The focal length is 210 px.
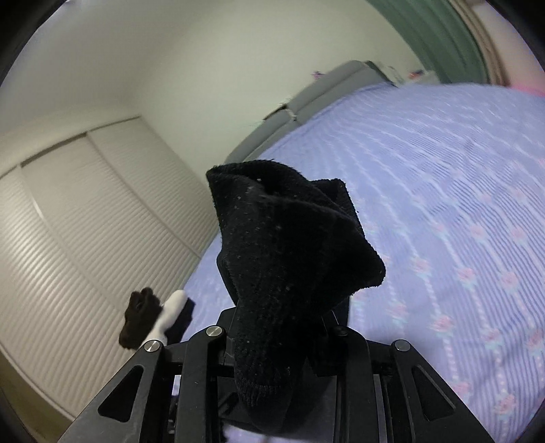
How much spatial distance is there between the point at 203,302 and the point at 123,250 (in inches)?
45.48

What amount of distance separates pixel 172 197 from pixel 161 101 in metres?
1.303

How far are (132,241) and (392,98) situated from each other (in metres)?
2.065

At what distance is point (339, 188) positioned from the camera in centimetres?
8.4

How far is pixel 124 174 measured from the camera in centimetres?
155.2

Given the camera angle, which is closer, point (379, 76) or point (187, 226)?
point (379, 76)

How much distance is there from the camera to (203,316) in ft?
1.777

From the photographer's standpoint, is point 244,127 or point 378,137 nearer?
point 378,137

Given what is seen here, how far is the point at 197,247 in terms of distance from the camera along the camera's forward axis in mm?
1931

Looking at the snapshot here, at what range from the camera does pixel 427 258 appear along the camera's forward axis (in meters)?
0.214

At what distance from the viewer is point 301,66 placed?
61.11 inches

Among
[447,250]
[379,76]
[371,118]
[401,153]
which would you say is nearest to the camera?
[447,250]

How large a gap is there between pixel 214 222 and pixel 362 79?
210.2cm

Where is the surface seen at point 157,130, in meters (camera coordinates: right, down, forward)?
(-1.508, -1.329, 2.127)

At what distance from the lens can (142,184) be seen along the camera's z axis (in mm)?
1690

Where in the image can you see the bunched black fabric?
(290, 244)

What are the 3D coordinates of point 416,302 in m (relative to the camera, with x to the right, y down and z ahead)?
(0.159, 0.076, 0.189)

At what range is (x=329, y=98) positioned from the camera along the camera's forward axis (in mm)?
1451
